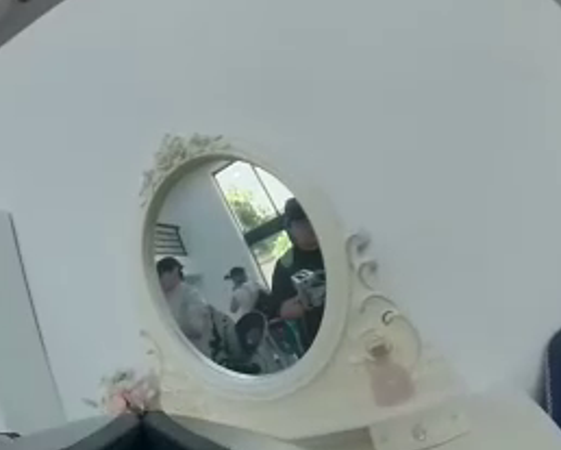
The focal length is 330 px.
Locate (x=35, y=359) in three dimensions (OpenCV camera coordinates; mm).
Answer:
(-873, 517, 923)

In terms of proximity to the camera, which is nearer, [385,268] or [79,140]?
[385,268]

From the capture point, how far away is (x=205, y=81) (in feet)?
2.785

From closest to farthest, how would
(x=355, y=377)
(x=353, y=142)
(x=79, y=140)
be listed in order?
(x=355, y=377) < (x=353, y=142) < (x=79, y=140)

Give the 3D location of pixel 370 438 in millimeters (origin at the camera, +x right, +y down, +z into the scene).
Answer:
(197, 387, 587)

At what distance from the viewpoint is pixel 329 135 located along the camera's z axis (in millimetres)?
758

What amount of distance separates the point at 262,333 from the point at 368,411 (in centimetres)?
27.6

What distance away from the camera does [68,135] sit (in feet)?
3.210

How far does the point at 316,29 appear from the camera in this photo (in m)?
0.793

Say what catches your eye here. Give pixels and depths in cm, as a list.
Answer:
- container (385, 372): 61.0 cm

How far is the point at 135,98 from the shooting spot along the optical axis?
903 mm

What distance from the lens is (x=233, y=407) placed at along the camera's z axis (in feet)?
2.267

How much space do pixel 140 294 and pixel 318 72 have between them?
698 mm

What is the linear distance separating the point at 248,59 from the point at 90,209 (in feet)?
2.124

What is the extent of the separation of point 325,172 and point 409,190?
0.176 metres

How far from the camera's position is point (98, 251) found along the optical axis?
89.0 cm

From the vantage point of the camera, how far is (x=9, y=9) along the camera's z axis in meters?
3.219

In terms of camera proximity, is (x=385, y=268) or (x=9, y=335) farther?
(x=9, y=335)
